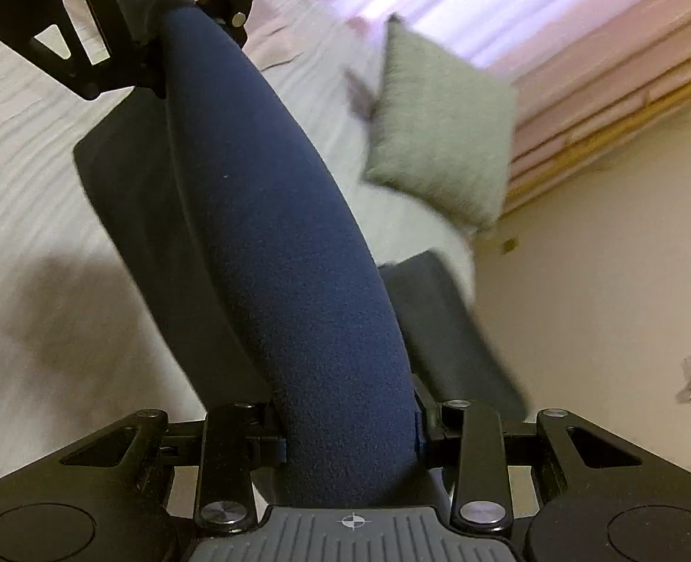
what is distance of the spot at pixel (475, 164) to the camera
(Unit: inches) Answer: approx. 36.8 inches
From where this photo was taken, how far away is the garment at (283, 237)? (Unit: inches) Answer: approx. 4.3 inches
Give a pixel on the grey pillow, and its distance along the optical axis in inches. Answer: (443, 130), 35.0 inches
